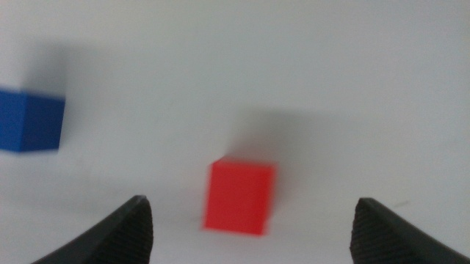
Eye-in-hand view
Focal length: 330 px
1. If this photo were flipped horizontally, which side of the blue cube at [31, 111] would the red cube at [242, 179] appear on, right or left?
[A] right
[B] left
B
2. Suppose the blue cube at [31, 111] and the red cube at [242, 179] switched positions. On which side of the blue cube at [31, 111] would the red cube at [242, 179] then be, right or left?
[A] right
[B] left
B
